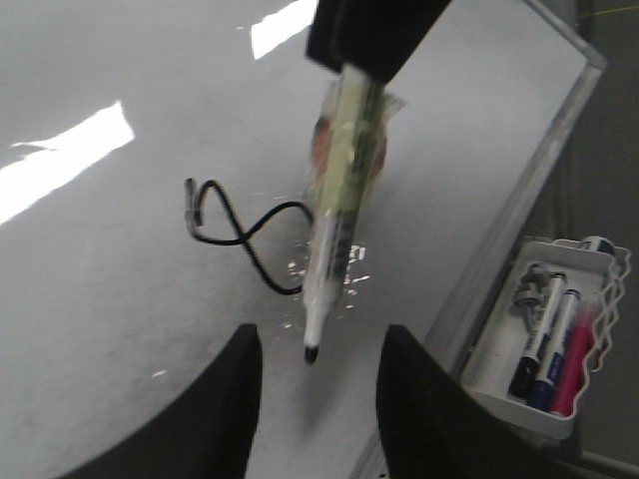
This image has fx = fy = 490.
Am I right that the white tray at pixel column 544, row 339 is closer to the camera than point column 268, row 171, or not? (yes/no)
No
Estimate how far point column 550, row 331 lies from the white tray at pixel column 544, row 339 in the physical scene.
It's about 12 mm.
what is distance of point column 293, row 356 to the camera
It's roughly 219 mm from the lens.
